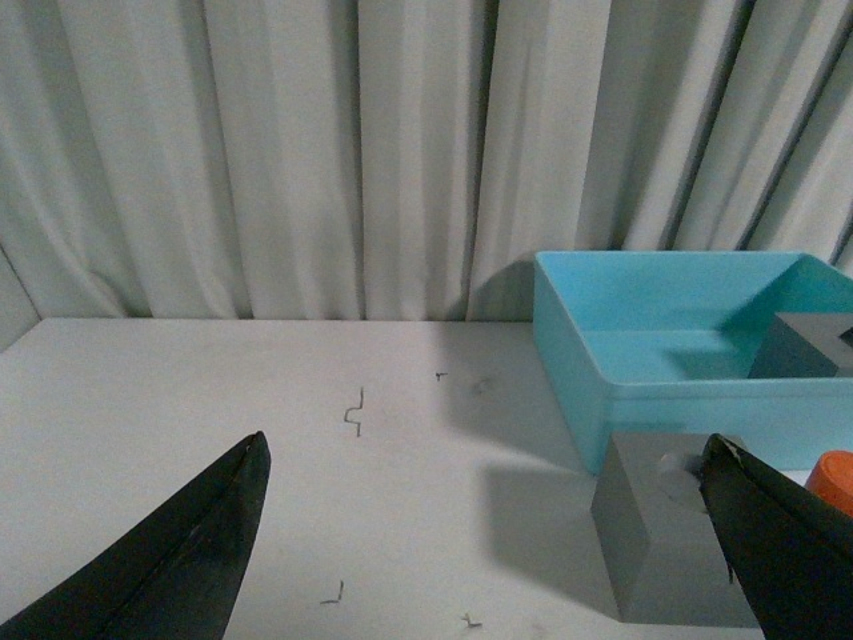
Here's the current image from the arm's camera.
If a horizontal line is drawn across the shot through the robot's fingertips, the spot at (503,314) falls above it.
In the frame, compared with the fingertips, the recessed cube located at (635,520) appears lower.
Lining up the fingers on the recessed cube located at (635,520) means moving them 115 mm to the right and 186 mm down.
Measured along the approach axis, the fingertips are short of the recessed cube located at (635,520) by 137 mm.
